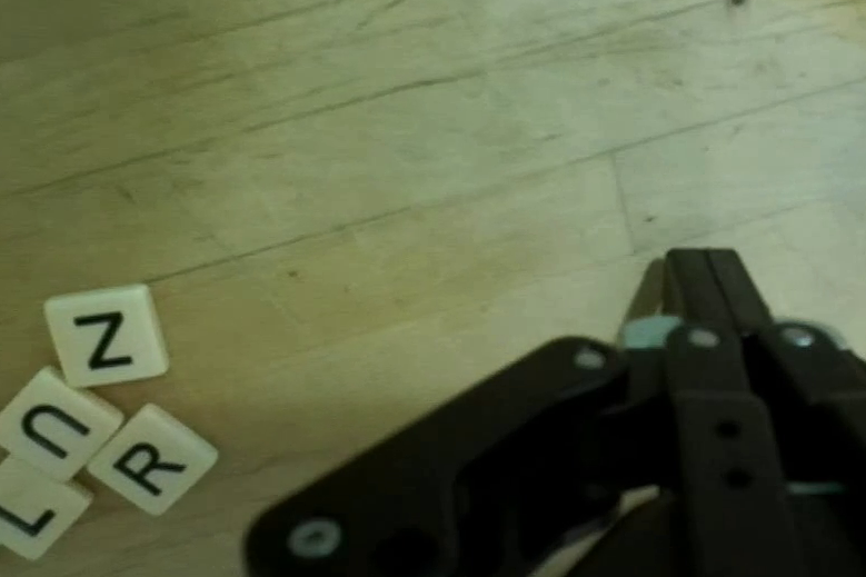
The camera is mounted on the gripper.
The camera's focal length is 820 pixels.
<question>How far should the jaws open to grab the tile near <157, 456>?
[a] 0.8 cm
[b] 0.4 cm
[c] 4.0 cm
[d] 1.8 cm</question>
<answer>d</answer>
